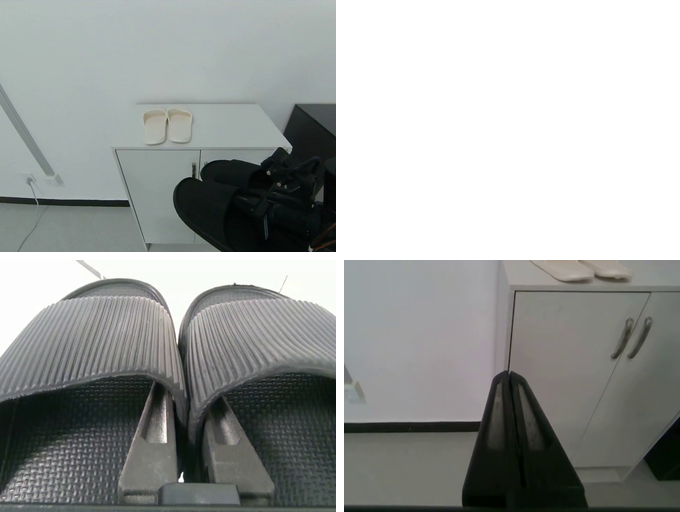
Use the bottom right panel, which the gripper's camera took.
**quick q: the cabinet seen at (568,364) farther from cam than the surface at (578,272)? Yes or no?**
Yes

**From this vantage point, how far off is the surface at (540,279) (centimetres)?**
35.9 cm.

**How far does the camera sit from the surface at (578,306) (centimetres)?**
It's 37.7 cm away.

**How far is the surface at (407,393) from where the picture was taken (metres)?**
Roughly 0.728 m.

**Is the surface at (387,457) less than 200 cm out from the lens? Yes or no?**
Yes

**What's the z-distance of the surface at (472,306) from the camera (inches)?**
The camera is 22.9 in from the surface at (472,306).

